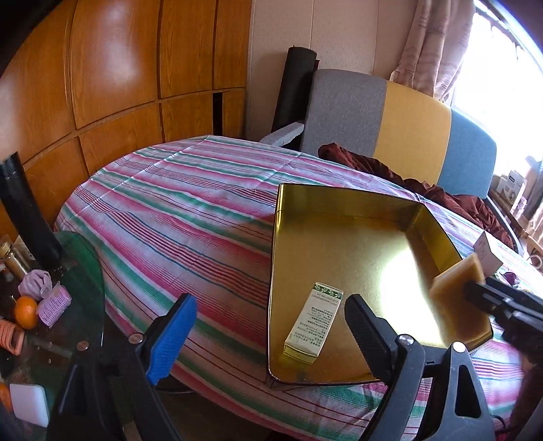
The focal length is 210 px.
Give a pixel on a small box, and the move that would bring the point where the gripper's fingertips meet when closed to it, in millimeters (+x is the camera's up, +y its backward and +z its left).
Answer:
[314,322], offset (-38, -33, -38)

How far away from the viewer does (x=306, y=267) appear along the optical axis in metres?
0.254

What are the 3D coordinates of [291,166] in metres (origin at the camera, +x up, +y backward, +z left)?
(0.172, -0.483, -0.053)

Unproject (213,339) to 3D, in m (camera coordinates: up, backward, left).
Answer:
(-0.100, -0.180, 0.054)

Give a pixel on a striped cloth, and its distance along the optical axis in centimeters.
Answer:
(176, 210), 32.9 centimeters

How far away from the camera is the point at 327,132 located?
0.917 meters

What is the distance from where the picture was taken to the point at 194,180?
413 mm

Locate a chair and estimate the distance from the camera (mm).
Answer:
(400, 132), 758 mm

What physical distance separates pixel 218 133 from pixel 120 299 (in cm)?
111.9

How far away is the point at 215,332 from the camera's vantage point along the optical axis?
186 millimetres

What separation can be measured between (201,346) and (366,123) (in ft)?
3.464

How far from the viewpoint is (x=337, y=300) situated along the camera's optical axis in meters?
0.179

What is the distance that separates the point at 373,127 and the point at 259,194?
2.652 feet

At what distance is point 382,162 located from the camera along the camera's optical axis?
86.4 centimetres

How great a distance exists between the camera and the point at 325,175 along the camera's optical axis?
0.457 m

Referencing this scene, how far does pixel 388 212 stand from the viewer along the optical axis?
12.90 inches

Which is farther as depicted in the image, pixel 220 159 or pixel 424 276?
pixel 220 159

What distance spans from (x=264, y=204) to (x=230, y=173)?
14.3 cm

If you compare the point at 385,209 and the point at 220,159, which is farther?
the point at 220,159

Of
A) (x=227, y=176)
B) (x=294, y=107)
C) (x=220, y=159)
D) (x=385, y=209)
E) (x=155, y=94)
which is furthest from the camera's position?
(x=294, y=107)
